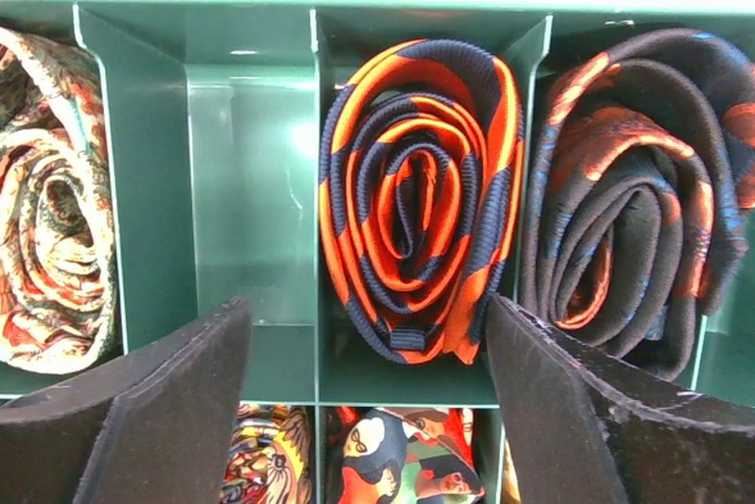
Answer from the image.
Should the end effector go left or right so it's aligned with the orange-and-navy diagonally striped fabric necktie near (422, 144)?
right
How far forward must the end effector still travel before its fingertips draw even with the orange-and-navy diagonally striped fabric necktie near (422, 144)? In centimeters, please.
4.3 centimetres
